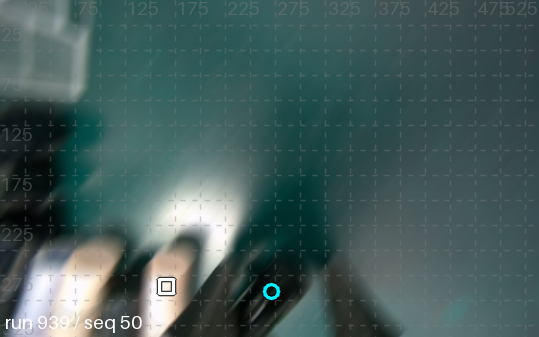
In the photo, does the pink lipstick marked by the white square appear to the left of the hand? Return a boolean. true
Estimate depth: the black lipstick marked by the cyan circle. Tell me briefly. Approximately 0.08 metres.
